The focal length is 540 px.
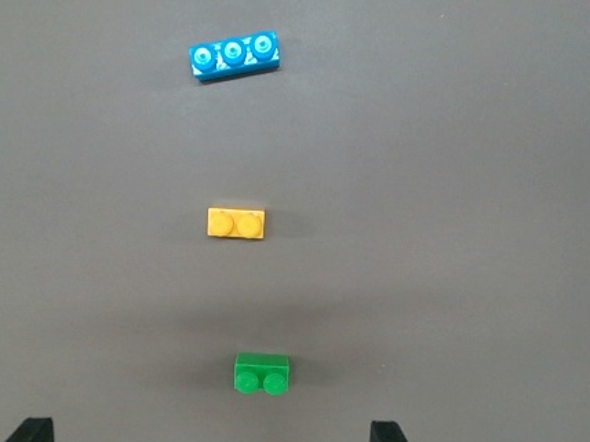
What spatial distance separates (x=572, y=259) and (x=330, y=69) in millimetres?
361

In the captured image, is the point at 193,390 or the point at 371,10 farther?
the point at 193,390

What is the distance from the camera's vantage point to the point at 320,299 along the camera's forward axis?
25.40 inches

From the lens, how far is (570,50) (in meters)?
0.622

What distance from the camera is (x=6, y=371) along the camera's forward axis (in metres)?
0.637

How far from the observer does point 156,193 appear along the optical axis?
61.9cm

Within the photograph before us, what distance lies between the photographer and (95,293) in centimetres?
63.0

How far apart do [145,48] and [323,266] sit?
1.065 ft

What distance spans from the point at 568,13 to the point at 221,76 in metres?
0.390

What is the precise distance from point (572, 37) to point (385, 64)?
0.682 ft

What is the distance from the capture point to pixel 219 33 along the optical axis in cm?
59.9

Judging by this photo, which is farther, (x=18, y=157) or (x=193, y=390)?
(x=193, y=390)

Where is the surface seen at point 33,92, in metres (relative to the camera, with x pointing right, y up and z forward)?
(-0.303, 0.149, 0.596)

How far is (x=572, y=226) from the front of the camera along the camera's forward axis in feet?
2.126

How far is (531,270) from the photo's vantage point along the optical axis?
653mm

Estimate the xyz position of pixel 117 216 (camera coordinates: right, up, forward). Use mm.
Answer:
(-211, 5, 620)

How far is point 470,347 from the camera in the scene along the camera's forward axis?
66.2 centimetres

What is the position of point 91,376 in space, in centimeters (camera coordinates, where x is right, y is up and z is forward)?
(-25.4, -19.5, 64.4)

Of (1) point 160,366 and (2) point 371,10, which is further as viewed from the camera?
(1) point 160,366

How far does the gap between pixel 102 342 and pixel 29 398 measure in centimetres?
12.4

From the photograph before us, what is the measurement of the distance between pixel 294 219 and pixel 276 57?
0.184 m
